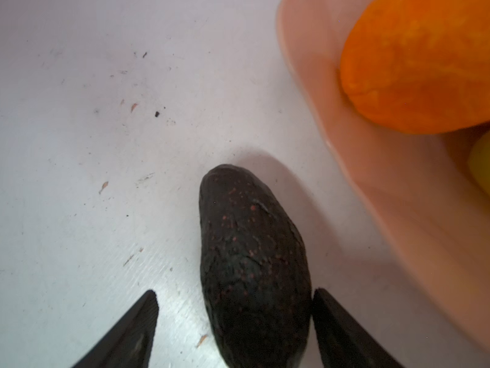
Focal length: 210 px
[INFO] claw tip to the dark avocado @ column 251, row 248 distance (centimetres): 2.8
